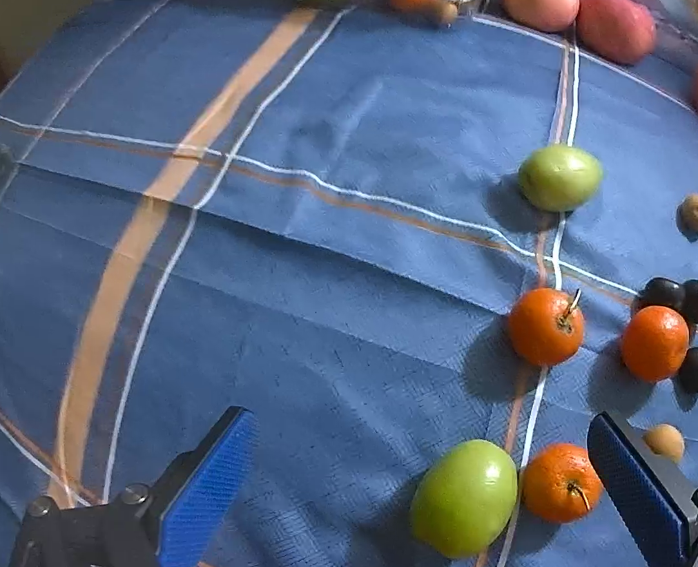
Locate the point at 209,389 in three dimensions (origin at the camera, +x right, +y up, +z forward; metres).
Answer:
(-0.068, -0.050, 0.177)

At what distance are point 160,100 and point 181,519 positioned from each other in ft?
0.941

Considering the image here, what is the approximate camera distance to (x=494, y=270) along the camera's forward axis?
7.49 inches

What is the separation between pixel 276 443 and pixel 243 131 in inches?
7.21

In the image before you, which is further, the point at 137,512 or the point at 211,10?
the point at 211,10

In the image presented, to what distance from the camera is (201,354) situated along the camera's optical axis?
0.604 feet

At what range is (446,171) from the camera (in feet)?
0.699

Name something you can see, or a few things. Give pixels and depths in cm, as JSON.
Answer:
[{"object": "green fruit", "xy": [465, 488], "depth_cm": 12.7}]

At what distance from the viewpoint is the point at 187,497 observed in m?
0.071

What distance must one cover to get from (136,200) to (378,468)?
0.206 meters

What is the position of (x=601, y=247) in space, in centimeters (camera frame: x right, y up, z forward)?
(14.3, 2.2, 19.3)

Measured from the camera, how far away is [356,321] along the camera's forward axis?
18.6 centimetres

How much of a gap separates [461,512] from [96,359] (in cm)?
19.7

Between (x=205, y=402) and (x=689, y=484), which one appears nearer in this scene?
(x=689, y=484)

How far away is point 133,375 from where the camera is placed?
18.2 cm

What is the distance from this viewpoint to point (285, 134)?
0.230m

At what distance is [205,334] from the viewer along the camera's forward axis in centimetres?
18.8

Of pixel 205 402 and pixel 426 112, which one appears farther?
pixel 426 112
